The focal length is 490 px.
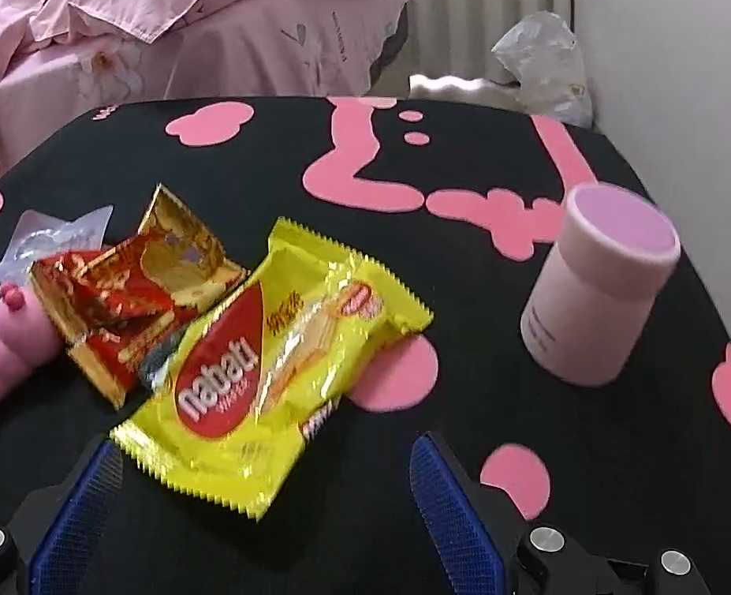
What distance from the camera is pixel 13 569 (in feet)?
0.181

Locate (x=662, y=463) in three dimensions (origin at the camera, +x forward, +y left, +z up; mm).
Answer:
(159, -121, -62)

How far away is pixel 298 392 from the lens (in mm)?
164

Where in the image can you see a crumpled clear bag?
(539, 63)

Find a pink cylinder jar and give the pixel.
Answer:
[594, 283]

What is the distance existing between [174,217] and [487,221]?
0.170 metres

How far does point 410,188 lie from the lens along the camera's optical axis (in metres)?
0.296

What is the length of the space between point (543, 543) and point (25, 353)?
187 mm

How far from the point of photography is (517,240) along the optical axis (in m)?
0.260

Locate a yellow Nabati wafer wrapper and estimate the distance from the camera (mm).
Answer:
(264, 362), 175 mm

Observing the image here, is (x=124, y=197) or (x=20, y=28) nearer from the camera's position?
(x=124, y=197)

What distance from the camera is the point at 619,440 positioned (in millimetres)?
168

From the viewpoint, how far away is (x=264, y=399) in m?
0.165

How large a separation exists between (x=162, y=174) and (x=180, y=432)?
0.717 ft

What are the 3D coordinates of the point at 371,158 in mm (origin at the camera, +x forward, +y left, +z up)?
(325, -6, 94)

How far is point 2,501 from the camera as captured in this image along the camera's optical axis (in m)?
0.128

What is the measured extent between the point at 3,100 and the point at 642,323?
71.9cm

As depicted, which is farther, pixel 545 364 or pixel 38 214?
pixel 38 214

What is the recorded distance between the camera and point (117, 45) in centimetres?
43.6

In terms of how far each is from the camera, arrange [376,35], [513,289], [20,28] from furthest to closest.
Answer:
[376,35]
[20,28]
[513,289]

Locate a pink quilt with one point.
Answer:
[147, 23]
